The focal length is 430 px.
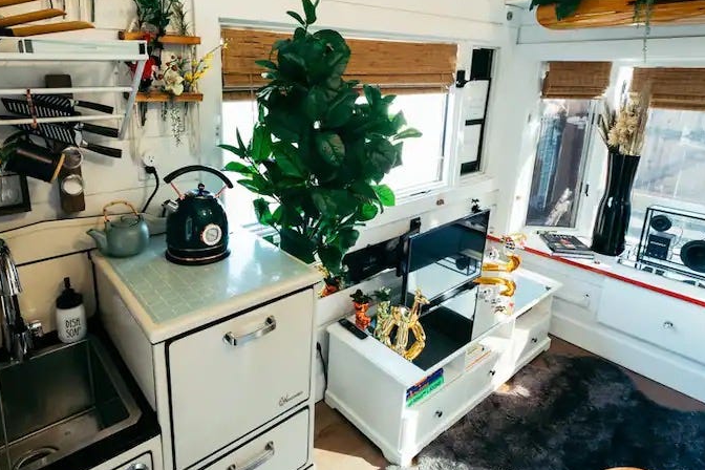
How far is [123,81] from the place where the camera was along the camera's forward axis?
1.29 m

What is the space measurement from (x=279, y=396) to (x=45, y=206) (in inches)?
36.9

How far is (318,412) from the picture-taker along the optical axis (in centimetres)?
239

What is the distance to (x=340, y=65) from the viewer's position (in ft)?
4.65

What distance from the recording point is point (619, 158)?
9.74 ft

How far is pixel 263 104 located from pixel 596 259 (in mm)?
2548

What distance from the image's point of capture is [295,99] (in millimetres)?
1451

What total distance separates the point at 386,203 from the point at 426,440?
1.17m

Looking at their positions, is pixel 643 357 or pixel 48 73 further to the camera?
pixel 643 357

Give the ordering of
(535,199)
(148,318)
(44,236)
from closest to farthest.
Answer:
(148,318) → (44,236) → (535,199)

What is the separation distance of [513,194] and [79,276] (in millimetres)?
2882

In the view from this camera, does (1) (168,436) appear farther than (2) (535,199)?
No

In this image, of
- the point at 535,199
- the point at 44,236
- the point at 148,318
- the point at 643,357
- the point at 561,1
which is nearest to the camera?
the point at 148,318

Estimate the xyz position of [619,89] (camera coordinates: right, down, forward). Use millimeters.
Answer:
(1679, -972, 2925)

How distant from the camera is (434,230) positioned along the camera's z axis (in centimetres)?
240

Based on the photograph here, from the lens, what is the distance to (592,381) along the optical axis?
2.84 meters

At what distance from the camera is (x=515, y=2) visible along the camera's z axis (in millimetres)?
2778

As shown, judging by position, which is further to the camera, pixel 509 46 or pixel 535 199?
pixel 535 199

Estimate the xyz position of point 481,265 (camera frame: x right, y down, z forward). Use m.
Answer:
(0.74, 0.15, 2.80)

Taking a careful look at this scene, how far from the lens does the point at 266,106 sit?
4.82 ft

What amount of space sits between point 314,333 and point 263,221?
22.0 inches

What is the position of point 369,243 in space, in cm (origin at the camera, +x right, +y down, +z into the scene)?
(7, 2, 239)

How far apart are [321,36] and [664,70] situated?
7.71ft
